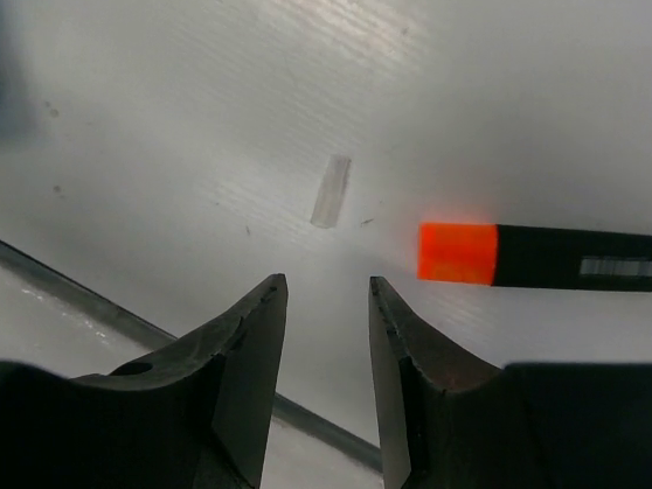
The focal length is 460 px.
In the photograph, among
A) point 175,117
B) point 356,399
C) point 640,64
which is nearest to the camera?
point 640,64

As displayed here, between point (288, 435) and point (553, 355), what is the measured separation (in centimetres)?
14.6

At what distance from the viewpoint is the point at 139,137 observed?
221 mm

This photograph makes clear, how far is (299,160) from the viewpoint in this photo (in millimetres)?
209

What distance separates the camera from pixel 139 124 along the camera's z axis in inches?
8.63

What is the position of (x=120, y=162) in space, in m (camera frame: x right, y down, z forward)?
(-0.101, -0.040, 0.228)

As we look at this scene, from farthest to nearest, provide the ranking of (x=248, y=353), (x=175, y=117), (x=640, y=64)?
(x=175, y=117)
(x=640, y=64)
(x=248, y=353)

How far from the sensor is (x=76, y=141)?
0.751ft

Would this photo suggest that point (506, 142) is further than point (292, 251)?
No

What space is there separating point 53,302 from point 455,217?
0.728 ft

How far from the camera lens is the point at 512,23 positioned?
174 millimetres

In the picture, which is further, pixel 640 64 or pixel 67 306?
pixel 67 306

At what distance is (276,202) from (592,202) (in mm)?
140

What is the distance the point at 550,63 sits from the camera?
0.176m

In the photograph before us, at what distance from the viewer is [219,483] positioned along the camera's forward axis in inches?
3.15

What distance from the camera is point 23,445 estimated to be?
0.037m

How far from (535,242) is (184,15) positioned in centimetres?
18.0

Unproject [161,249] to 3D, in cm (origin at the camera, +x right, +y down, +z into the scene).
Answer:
(-8.4, 0.2, 23.9)

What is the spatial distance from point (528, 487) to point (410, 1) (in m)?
0.186

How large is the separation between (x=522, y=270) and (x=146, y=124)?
183mm

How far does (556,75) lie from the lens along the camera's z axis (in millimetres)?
177

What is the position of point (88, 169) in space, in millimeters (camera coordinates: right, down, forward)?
(-120, -38, 233)

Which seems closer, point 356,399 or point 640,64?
point 640,64
